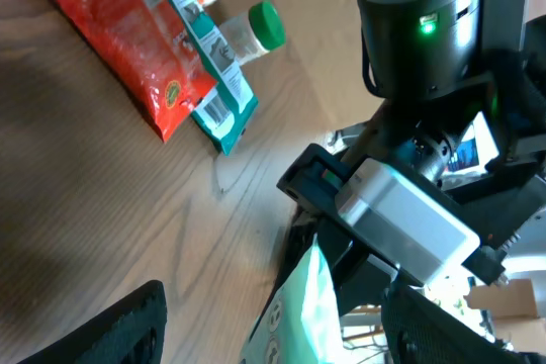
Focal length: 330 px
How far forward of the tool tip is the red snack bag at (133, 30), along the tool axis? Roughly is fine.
Approx. 10 in
